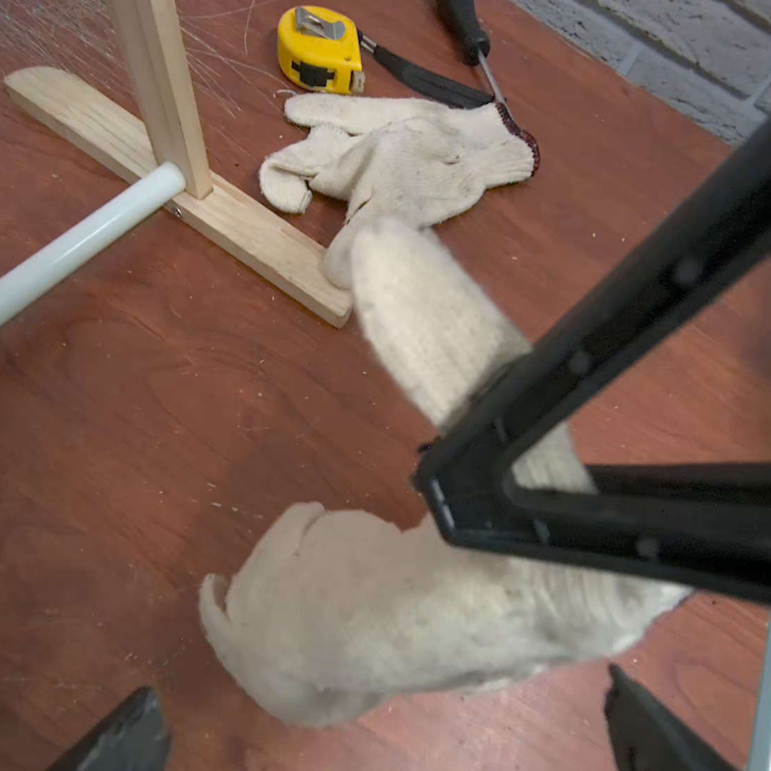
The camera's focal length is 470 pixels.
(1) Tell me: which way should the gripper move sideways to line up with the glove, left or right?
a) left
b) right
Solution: b
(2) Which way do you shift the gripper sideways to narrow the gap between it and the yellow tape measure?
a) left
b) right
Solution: a
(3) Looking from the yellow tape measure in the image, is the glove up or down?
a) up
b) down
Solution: b
